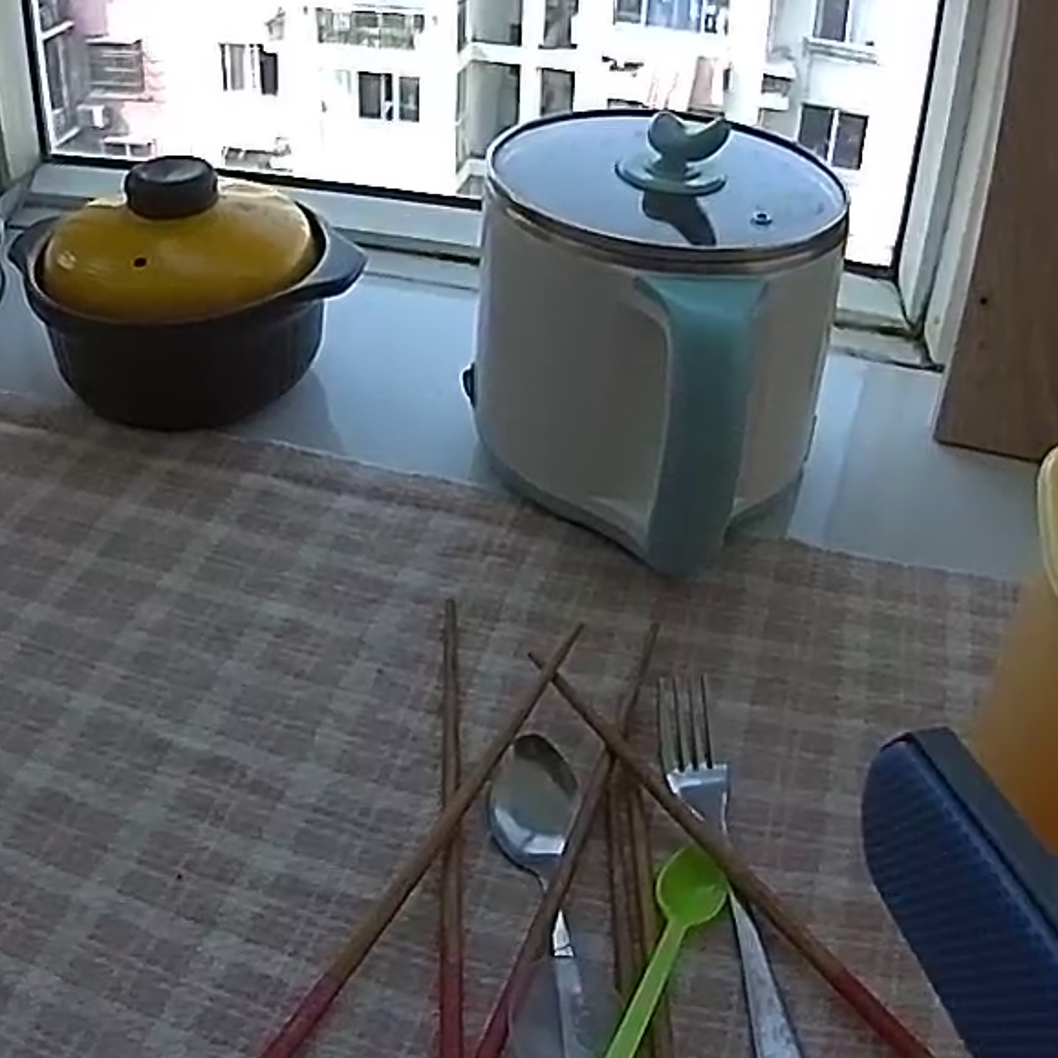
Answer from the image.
Q: Roughly how long would you say the yellow lid @ column 194, row 240 is?
A: about 0.143 m
Q: How far off is the green plastic spoon from whoever took this picture?
A: about 0.351 m
Q: depth check: the yellow lid @ column 194, row 240 vs the teal handle @ column 712, row 315, which is farther
A: the yellow lid
